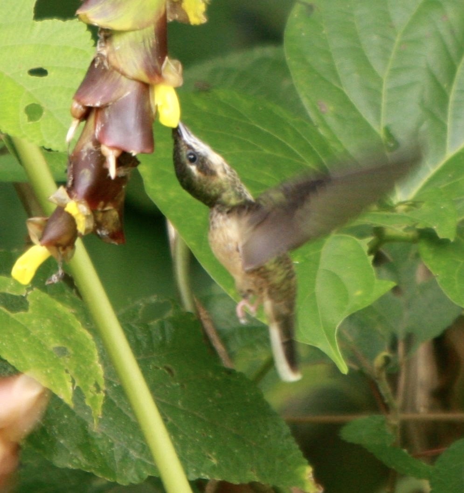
What's the z-distance of the hummingbird from the camera (m)? Tell me briefly. -> I'd say 0.412 m.
